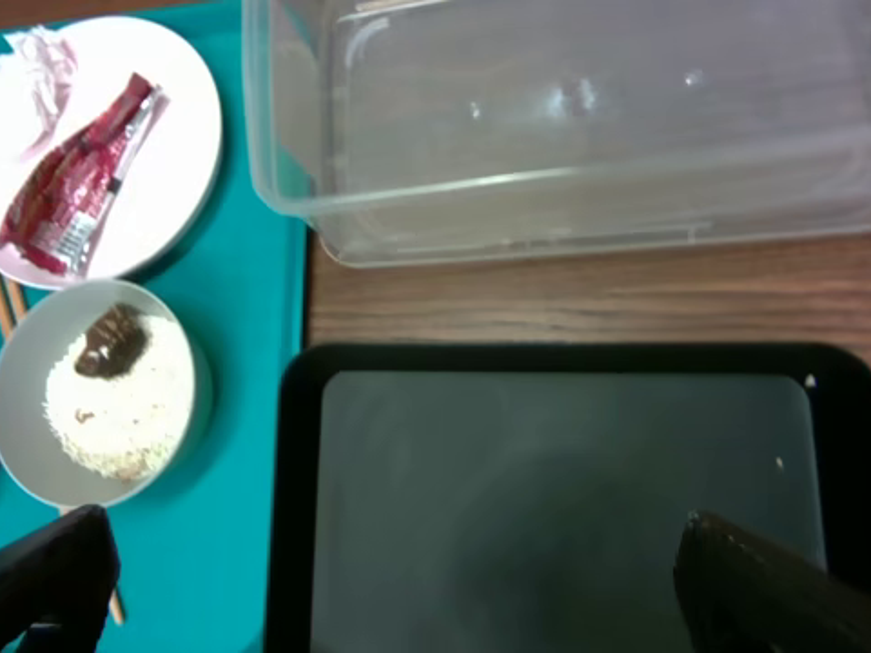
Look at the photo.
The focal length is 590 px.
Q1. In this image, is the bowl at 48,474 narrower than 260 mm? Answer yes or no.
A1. Yes.

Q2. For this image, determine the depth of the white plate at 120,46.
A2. 383 mm.

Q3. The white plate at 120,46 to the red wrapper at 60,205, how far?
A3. 114 mm.

